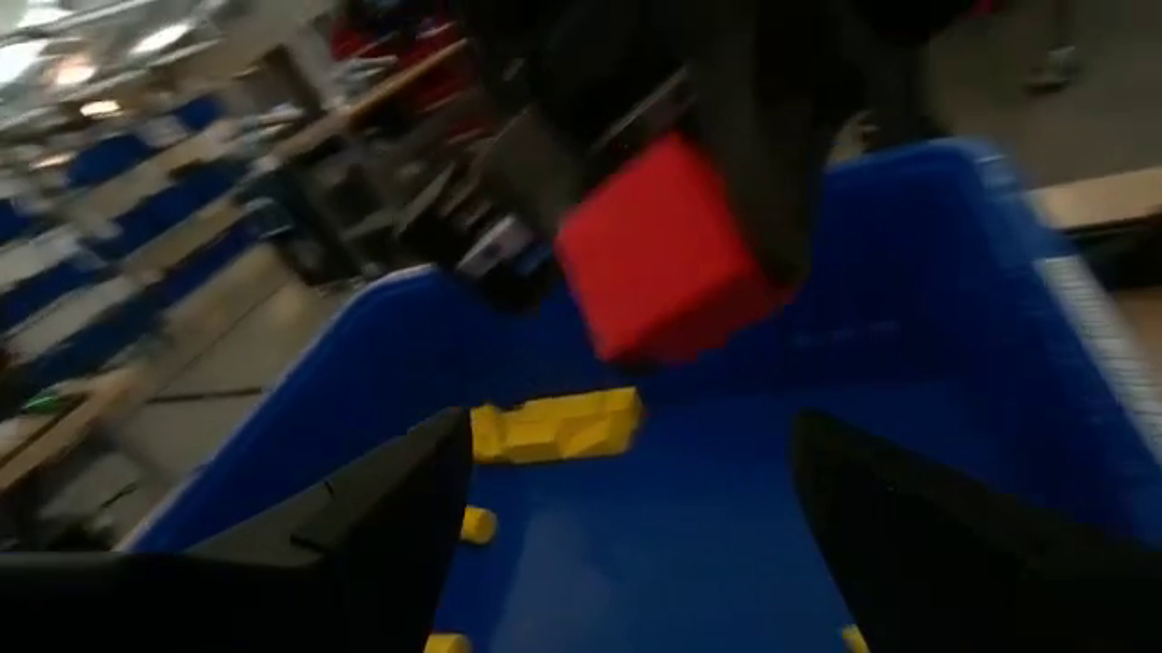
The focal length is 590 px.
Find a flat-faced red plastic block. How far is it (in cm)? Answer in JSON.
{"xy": [672, 287], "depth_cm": 10.9}
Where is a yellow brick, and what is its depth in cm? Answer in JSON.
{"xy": [478, 526], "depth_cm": 54.7}
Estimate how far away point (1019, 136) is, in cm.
194.0
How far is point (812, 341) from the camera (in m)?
0.497
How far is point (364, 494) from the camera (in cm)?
7.0
